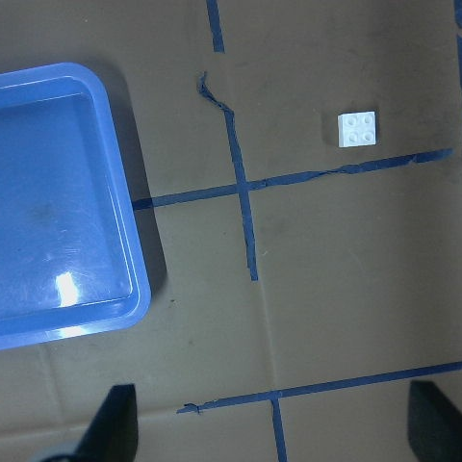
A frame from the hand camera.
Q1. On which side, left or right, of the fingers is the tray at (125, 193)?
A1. Left

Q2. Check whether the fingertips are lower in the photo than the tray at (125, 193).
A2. Yes

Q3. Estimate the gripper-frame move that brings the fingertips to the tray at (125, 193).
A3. Left by 12.1 cm, then up by 6.9 cm, then forward by 28.0 cm

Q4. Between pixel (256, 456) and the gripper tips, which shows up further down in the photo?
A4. Pixel (256, 456)

